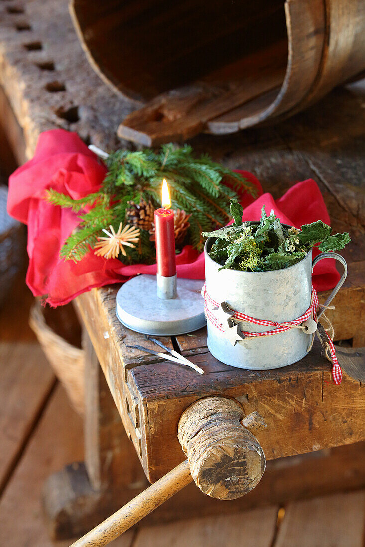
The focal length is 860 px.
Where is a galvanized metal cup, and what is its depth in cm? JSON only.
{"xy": [263, 305], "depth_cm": 77.1}
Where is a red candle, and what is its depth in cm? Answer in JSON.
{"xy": [165, 236], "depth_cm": 84.2}
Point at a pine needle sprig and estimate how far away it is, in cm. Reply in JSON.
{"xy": [147, 185], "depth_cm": 102.9}
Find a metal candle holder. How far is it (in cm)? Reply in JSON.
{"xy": [161, 305], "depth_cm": 88.7}
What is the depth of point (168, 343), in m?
0.86
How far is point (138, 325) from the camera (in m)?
0.87
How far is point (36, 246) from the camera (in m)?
1.01
